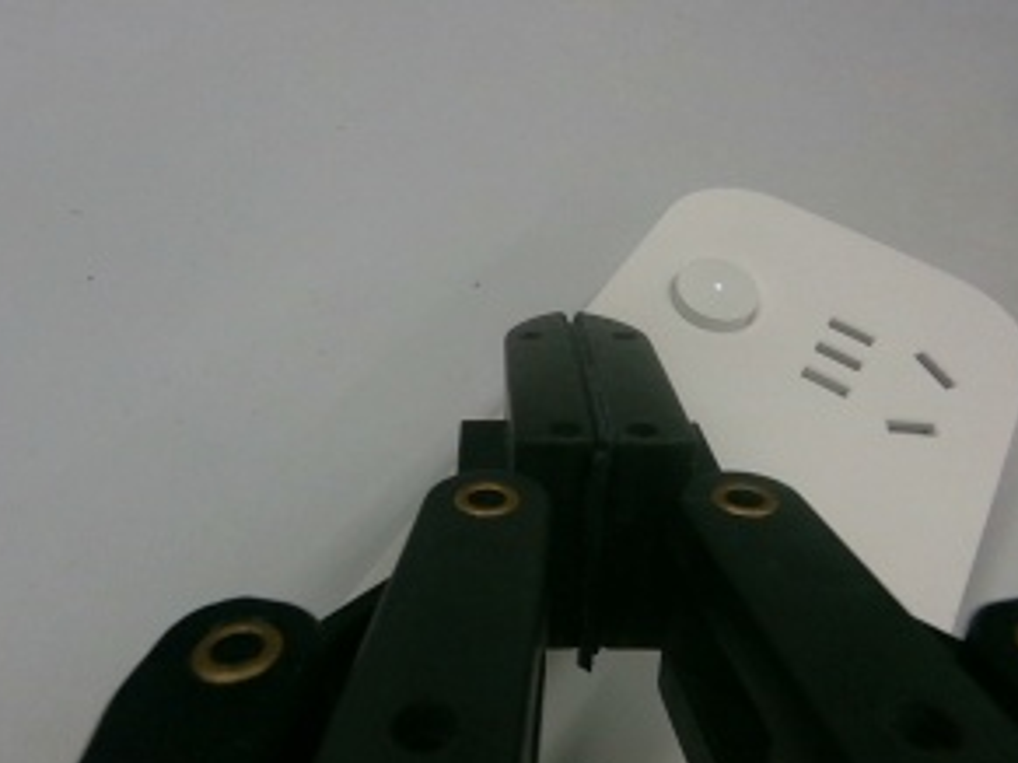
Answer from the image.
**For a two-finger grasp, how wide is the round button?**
1.4 cm.

